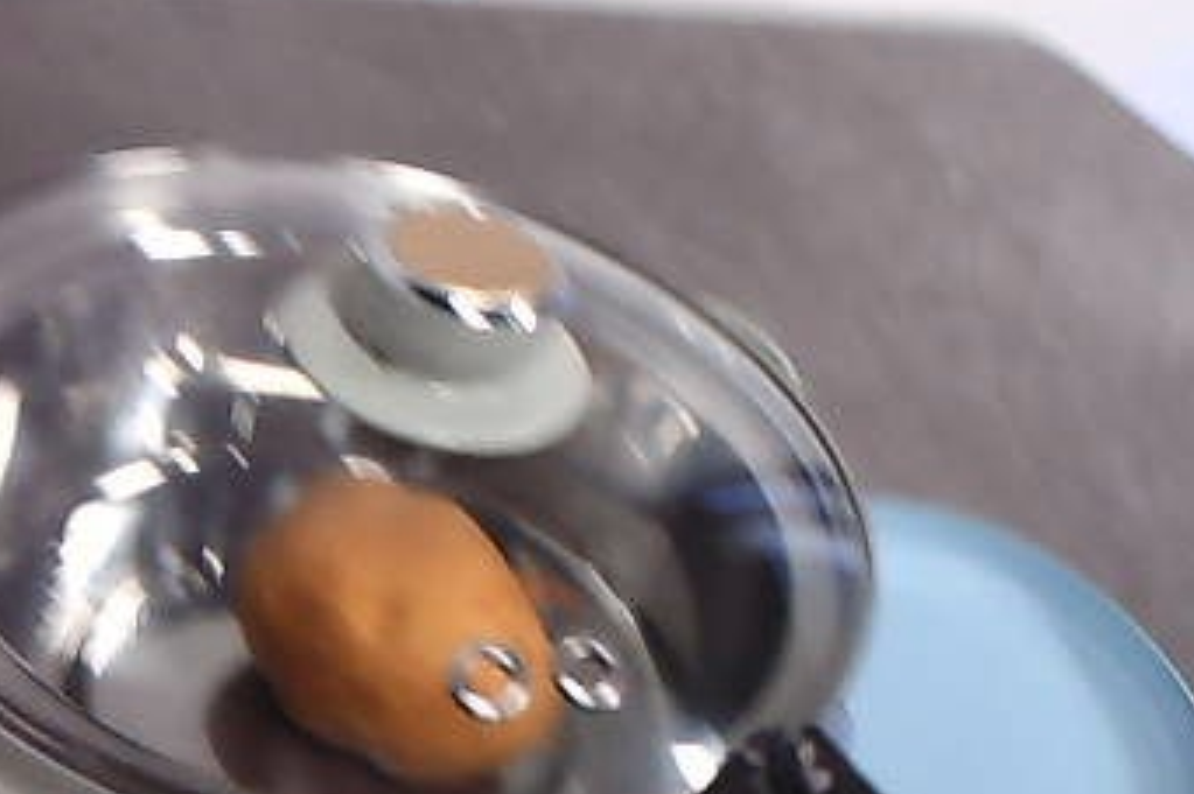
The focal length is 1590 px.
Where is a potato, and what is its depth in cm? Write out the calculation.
Location: (376, 589)
Edges: (305, 490), (483, 775)
Apparent size = √((483 - 305)² + (775 - 490)²) = 336 px
Actual size ≈ 8.8 cm
Distance = focal length × actual size / apparent size = 1590 × 8.8 / 336 = 41.6 cm
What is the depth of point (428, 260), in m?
0.345
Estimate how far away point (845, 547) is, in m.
0.422
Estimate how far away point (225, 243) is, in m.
0.426
